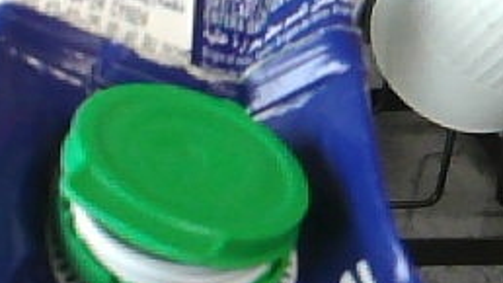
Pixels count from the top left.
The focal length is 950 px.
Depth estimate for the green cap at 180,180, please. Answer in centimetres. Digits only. 11.1
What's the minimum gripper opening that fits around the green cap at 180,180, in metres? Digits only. 0.029
